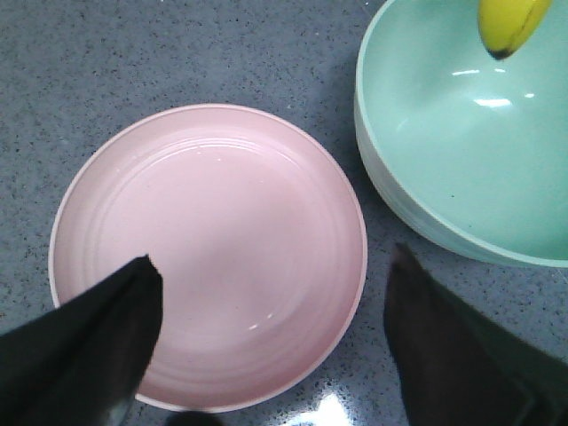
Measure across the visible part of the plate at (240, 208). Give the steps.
Real span: about 19.7 cm
Edges: (112, 138), (314, 368)
Apparent span = sqrt((314 - 112)^2 + (368 - 138)^2) = 306 px
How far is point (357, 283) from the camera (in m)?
0.28
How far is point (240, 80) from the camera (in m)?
0.35
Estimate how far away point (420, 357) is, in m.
0.10
